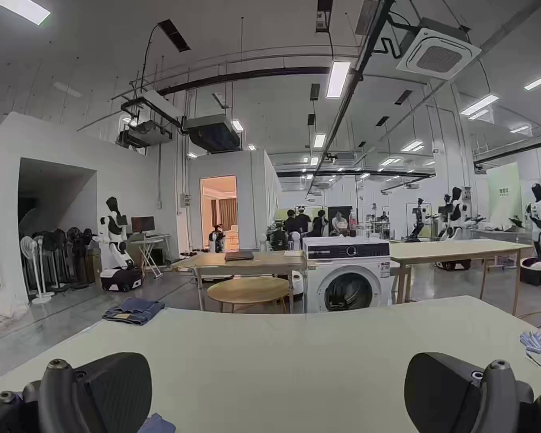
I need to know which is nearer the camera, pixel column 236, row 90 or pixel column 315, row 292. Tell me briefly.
Pixel column 315, row 292, I think.
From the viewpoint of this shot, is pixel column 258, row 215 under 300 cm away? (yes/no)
no
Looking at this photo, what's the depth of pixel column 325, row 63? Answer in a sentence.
It's roughly 465 cm from the lens.
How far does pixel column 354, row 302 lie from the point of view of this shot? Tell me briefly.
Around 144 cm.
